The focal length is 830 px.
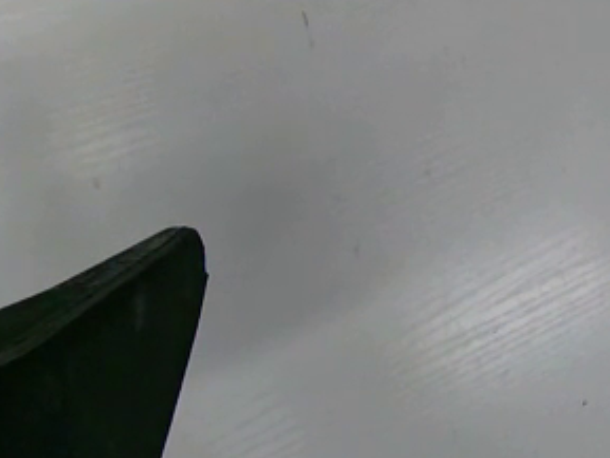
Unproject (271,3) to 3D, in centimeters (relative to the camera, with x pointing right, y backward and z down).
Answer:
(-1.4, -36.1, -9.8)

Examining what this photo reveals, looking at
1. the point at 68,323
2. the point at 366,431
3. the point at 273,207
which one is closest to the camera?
the point at 68,323

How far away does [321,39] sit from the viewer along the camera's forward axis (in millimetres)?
370

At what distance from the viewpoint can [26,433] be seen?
0.10m

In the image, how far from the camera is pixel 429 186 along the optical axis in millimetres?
393

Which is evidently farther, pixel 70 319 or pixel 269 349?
pixel 269 349

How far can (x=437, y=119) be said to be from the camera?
0.39m

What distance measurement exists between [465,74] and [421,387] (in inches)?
6.00

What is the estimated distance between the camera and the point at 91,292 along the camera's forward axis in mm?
118

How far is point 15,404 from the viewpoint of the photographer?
9.4 cm

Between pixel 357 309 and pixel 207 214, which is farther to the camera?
pixel 357 309

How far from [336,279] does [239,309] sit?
0.04m

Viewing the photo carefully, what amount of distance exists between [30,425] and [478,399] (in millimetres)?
343

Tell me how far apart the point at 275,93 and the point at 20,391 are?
283mm

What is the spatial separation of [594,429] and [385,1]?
253 mm

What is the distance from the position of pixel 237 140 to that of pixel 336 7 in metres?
0.07

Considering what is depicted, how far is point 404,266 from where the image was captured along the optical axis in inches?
15.50

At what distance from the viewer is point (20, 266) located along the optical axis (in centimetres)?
34.4

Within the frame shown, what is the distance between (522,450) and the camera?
425 mm

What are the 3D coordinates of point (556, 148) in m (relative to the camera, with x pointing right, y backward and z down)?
(0.129, -0.413, -0.041)

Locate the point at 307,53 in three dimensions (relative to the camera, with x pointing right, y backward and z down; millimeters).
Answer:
(1, -369, -78)

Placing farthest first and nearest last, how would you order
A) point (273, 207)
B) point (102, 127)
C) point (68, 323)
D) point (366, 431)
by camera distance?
point (366, 431)
point (273, 207)
point (102, 127)
point (68, 323)

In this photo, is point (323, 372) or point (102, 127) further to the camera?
point (323, 372)
